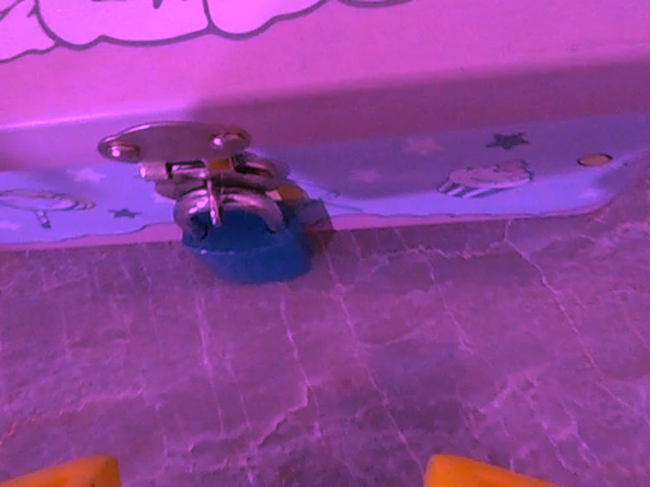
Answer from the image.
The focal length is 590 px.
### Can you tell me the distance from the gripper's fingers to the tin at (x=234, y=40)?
66 mm

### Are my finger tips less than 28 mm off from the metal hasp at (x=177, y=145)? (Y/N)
N

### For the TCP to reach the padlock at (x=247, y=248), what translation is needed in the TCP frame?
5 mm left; 21 mm up; 43 mm forward

